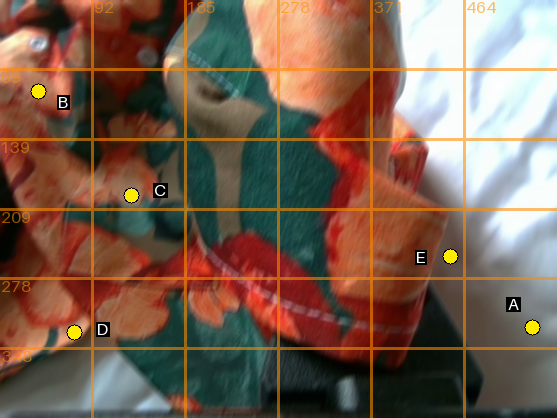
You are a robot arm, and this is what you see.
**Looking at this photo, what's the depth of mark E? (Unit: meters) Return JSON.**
{"estimate_m": 0.205}

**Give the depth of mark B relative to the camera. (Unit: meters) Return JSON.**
{"estimate_m": 0.234}

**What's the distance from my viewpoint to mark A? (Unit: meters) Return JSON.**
{"estimate_m": 0.182}

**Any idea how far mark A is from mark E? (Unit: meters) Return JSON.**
{"estimate_m": 0.054}

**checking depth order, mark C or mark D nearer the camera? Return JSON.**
{"estimate": "mark C"}

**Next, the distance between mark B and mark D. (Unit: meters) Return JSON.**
{"estimate_m": 0.157}

